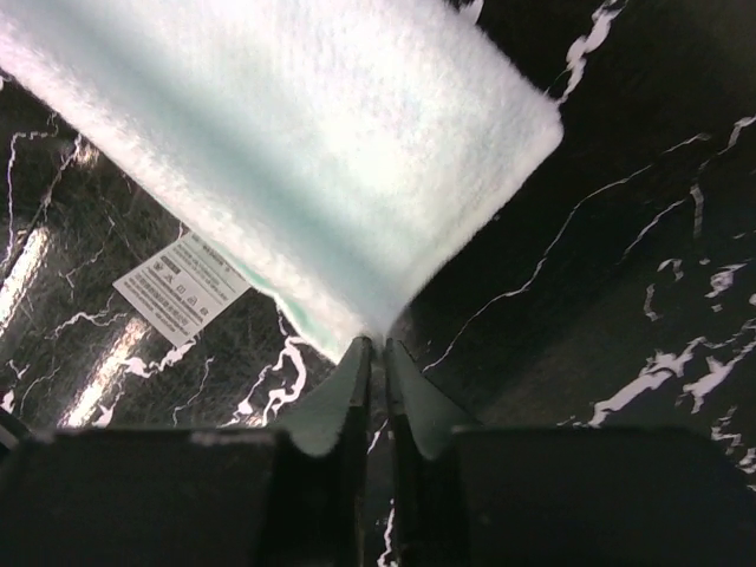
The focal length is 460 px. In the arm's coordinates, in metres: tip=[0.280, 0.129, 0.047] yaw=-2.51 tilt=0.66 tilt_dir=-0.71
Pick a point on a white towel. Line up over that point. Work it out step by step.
White towel: at (337, 141)
Going straight down, the gripper lands at: (377, 348)
Error right in the image ≈ -0.017 m
Error up in the image ≈ 0.066 m
Image right, in the arm's axes = (cos(yaw), sin(yaw)) = (cos(-2.51), sin(-2.51)) = (-0.807, -0.590)
Image up, in the arm's axes = (-sin(yaw), cos(yaw)) = (0.590, -0.807)
Move = error right · image right + error up · image up = -0.017 · (-0.807, -0.590) + 0.066 · (0.590, -0.807) = (0.053, -0.043) m
New position = tip + move = (0.280, 0.129) + (0.053, -0.043) = (0.333, 0.086) m
Distance to move = √(0.053² + (-0.043)²) = 0.068 m
Lined up already (within 0.02 m)? 0.068 ≥ 0.02, so no
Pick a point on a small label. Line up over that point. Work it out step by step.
Small label: at (182, 288)
Going straight down, the gripper lands at: (377, 348)
Error right in the image ≈ -0.095 m
Error up in the image ≈ 0.007 m
Image right, in the arm's axes = (cos(yaw), sin(yaw)) = (cos(-2.51), sin(-2.51)) = (-0.807, -0.590)
Image up, in the arm's axes = (-sin(yaw), cos(yaw)) = (0.590, -0.807)
Move = error right · image right + error up · image up = -0.095 · (-0.807, -0.590) + 0.007 · (0.590, -0.807) = (0.081, 0.050) m
New position = tip + move = (0.280, 0.129) + (0.081, 0.050) = (0.361, 0.179) m
Distance to move = √(0.081² + 0.050²) = 0.095 m
Lined up already (within 0.02 m)? 0.095 ≥ 0.02, so no
